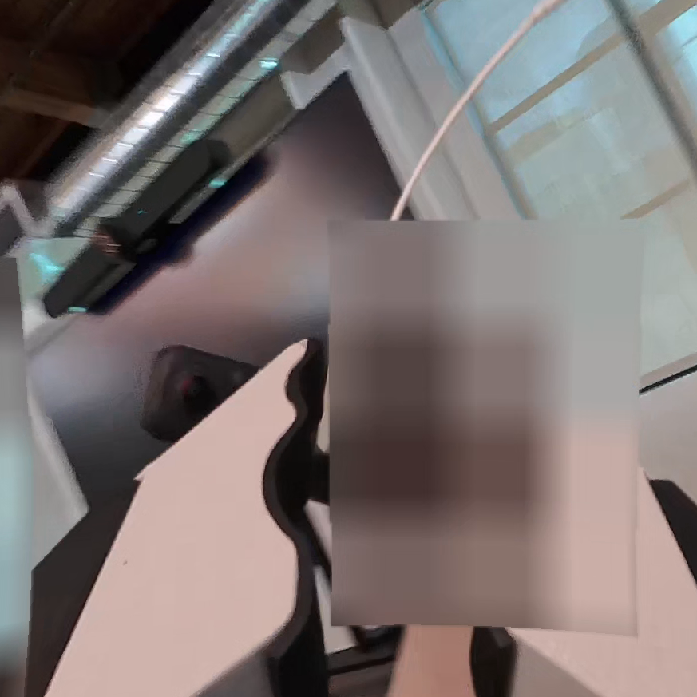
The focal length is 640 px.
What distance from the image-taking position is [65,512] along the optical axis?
3.553m

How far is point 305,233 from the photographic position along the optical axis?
5.570ft

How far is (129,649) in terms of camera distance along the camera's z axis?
69 millimetres

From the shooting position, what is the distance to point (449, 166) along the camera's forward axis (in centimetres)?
302.9

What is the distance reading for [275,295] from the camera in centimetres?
176.1

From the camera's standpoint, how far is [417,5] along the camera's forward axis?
3075 millimetres

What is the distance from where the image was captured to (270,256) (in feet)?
5.792
